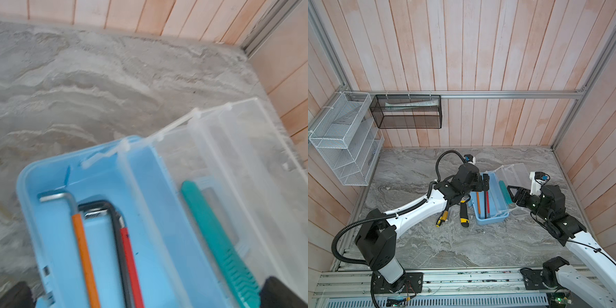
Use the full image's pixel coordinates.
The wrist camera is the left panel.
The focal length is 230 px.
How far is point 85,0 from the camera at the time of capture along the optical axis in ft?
1.417

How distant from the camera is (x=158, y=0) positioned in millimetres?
484

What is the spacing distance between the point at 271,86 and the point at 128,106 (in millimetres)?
459

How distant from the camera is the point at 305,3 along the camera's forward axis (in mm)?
566

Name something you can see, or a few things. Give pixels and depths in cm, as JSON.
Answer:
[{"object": "orange hex key", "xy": [86, 262], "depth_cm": 26.3}]

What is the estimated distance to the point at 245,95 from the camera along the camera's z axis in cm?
56.1

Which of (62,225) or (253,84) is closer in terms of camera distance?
(62,225)

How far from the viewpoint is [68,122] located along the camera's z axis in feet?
1.117

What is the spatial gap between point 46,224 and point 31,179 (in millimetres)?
65

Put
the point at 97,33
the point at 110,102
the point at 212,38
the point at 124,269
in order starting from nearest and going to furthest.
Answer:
1. the point at 124,269
2. the point at 110,102
3. the point at 97,33
4. the point at 212,38

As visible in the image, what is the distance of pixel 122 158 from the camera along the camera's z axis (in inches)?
9.65

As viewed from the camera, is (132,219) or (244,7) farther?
(244,7)

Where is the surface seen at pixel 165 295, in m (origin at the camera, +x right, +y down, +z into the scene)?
(0.014, 0.168, 0.293)

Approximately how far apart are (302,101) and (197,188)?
47.9 centimetres

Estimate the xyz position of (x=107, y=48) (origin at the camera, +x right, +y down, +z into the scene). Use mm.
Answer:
(-87, -183, 438)

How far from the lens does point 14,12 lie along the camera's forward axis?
1.320ft

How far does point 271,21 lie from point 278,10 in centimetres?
2.6

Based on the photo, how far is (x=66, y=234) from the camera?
0.897ft
